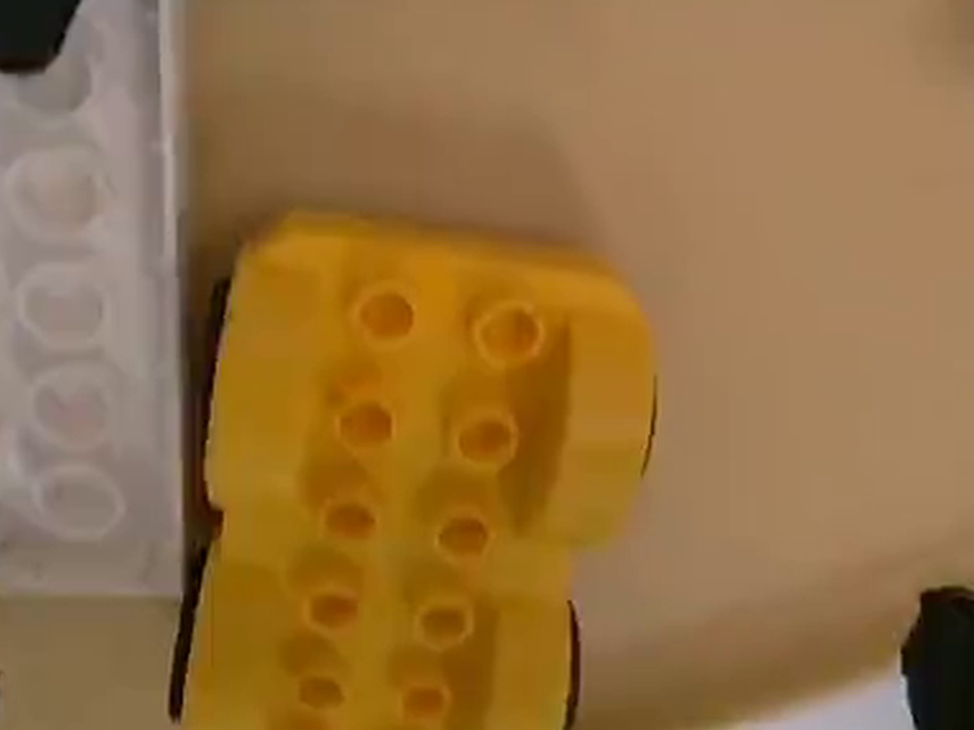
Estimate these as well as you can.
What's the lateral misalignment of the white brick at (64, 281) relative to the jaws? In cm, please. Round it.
It comes to 5 cm to the left.
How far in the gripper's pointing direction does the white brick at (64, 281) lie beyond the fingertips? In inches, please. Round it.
2 in along the approach axis.
